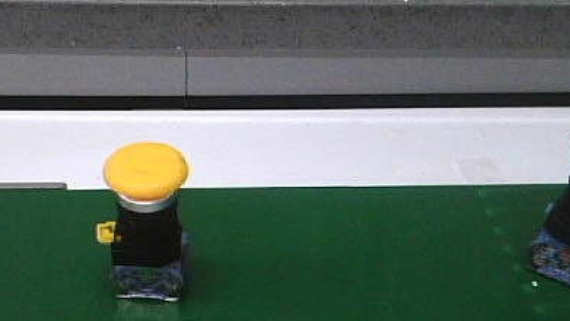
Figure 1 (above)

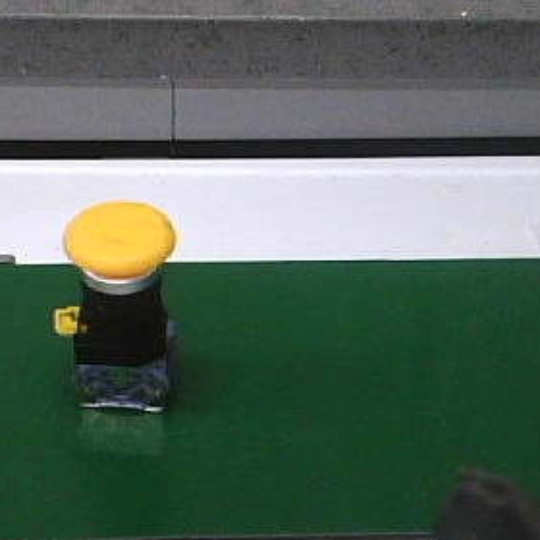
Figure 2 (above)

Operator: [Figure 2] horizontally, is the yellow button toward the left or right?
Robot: Left
